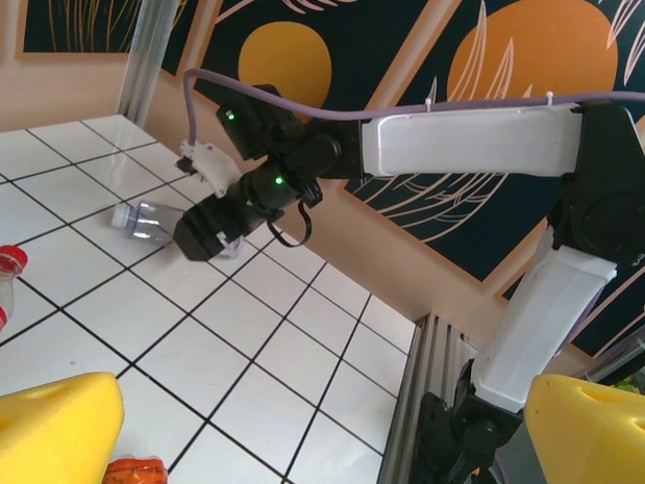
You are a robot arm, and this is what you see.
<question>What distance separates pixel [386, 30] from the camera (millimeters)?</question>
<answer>Roughly 647 mm from the viewpoint.</answer>
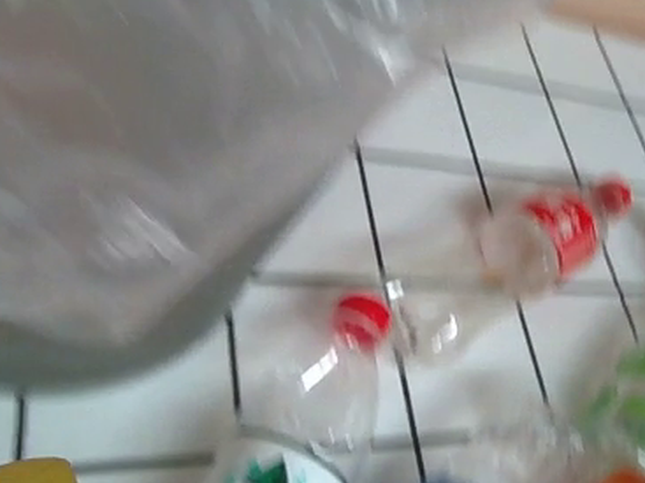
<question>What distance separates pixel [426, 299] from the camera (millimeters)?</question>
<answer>Roughly 437 mm from the viewpoint.</answer>
